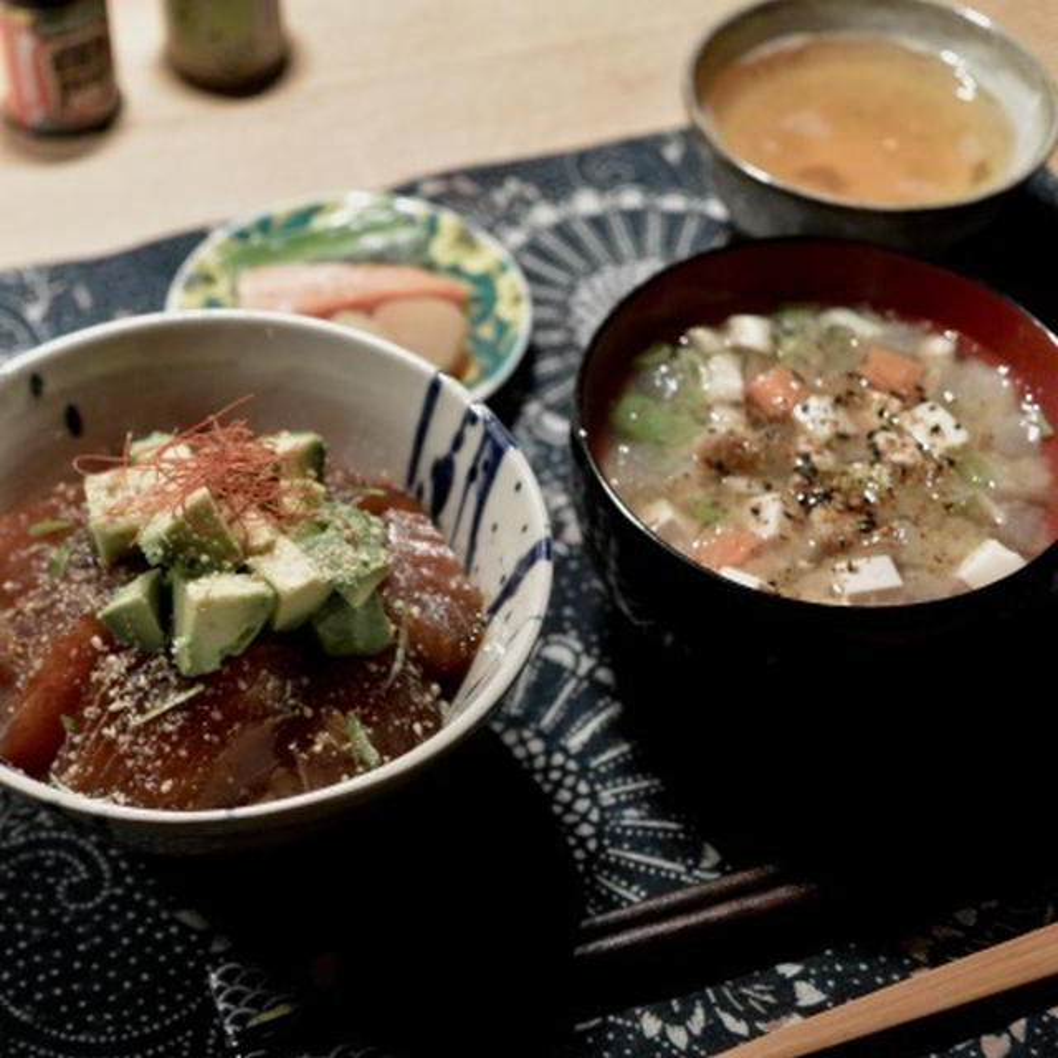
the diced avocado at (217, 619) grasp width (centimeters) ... 2.0
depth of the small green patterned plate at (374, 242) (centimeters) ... 64.9
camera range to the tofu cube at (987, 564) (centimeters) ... 52.4
